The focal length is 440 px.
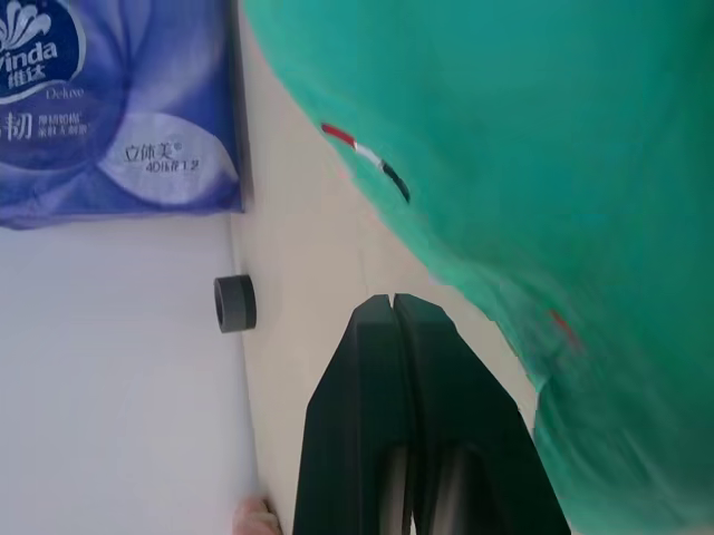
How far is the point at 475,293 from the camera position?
0.120 meters

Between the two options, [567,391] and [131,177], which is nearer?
[567,391]

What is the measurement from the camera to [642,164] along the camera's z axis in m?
0.095

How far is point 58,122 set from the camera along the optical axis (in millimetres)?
380

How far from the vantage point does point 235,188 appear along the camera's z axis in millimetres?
413

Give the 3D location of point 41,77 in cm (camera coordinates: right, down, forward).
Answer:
(-27.3, -16.8, 37.6)

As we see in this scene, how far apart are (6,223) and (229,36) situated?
0.272 m

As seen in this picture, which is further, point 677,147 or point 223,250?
point 223,250

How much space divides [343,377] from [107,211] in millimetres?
399

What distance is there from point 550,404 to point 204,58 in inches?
15.66

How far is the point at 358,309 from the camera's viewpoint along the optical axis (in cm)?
8.5

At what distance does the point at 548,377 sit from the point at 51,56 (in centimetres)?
46.2

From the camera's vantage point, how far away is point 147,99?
380 mm

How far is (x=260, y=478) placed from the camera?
550 millimetres

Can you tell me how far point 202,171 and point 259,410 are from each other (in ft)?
0.917

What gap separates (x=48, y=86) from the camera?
37.7 centimetres

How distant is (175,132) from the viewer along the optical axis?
0.385 meters

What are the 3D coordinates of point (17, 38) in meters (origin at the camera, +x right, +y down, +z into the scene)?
(-0.292, -0.200, 0.373)

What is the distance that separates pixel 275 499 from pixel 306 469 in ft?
1.596

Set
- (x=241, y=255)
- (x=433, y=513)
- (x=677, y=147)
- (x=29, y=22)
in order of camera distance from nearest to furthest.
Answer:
(x=433, y=513) → (x=677, y=147) → (x=29, y=22) → (x=241, y=255)

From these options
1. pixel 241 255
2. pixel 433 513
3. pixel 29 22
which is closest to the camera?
pixel 433 513

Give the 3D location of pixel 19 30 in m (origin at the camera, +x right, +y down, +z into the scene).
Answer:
(-0.289, -0.206, 0.372)

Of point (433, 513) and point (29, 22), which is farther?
point (29, 22)
